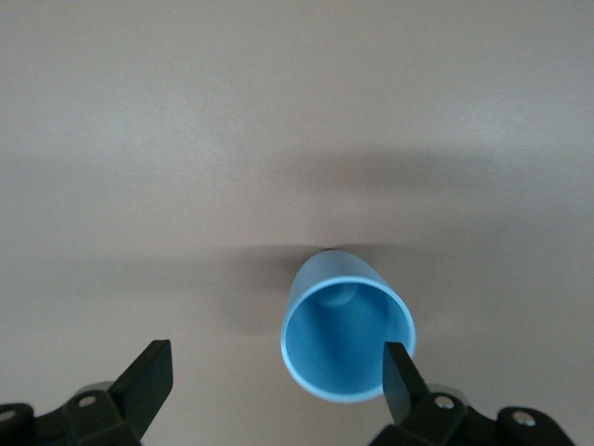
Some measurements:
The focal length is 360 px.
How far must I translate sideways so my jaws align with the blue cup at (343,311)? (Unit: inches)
Probably 1.8 in right.
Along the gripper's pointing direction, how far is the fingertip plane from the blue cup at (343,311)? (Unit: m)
Close to 0.125 m.
